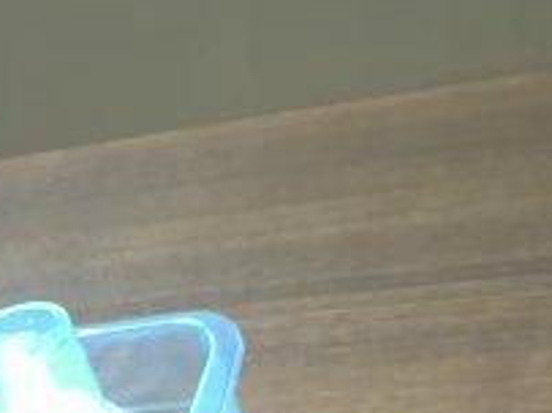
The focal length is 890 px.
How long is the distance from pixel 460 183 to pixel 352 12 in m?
0.163

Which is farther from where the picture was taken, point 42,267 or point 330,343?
point 42,267

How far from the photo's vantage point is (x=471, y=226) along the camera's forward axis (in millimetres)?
457

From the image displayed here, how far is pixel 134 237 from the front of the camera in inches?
21.81

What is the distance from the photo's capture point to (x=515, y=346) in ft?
1.225

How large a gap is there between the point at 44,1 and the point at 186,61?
109 mm

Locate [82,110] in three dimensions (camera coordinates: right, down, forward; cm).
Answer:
(-14.5, -7.5, 69.3)

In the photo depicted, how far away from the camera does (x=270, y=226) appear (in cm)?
51.9

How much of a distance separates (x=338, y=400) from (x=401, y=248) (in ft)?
0.350

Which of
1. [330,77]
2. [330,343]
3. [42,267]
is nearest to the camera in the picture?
[330,343]

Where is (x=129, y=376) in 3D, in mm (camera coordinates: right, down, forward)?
(-45, 53, 297)

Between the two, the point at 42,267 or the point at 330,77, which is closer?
the point at 42,267

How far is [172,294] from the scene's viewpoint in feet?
1.599

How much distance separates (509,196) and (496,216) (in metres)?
0.018

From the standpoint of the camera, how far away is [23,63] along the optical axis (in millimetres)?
682

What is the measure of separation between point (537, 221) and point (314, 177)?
0.157m

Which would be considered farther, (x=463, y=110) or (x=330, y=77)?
(x=330, y=77)

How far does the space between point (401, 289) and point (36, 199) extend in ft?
1.028

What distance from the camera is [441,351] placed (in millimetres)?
384

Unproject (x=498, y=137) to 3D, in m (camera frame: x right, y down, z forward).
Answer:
(0.137, -0.042, 0.528)

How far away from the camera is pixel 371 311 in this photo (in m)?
0.424

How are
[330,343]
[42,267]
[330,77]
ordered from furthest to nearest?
[330,77]
[42,267]
[330,343]

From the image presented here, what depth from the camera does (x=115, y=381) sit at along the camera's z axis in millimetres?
299
